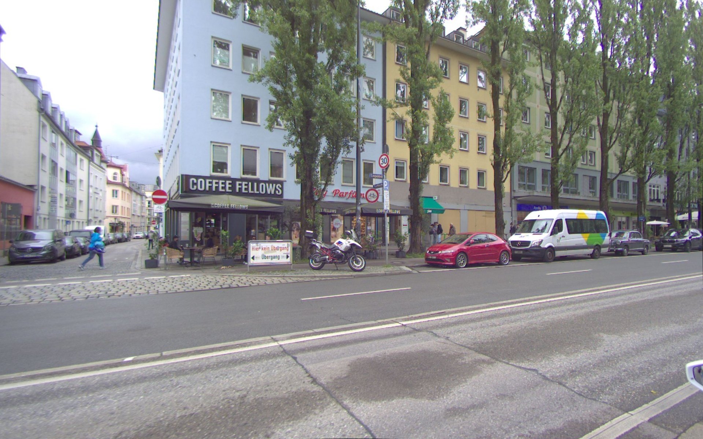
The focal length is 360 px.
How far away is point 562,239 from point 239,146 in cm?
1836

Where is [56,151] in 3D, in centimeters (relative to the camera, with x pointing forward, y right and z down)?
(3856, -3185, -730)

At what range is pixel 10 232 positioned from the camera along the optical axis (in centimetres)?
2591

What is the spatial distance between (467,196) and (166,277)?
25705mm

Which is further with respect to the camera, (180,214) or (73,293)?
(180,214)

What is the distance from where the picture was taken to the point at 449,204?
2969 centimetres

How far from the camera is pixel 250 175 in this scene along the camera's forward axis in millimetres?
21606

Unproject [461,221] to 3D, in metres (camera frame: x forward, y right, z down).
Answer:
(30.43, 9.06, -0.04)

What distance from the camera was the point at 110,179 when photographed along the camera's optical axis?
74.9m

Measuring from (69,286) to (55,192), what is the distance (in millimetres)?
38667

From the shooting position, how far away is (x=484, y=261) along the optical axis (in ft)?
53.7

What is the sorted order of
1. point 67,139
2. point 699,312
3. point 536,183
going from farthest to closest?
point 67,139 → point 536,183 → point 699,312

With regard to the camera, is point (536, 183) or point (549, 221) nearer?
point (549, 221)

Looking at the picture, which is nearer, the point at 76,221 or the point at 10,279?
the point at 10,279

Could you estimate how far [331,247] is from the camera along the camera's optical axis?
12833mm

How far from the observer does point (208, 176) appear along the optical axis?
66.7 ft

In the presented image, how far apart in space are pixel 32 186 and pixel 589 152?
5525 centimetres

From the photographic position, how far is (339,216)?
24.8 metres

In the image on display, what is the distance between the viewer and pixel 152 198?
14.6 metres

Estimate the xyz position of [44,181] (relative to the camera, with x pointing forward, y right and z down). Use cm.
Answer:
(3396, -2917, -368)

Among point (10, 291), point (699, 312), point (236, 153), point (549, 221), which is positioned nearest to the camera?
point (699, 312)

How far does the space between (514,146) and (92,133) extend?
68.6 metres

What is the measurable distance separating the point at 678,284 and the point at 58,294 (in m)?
14.2
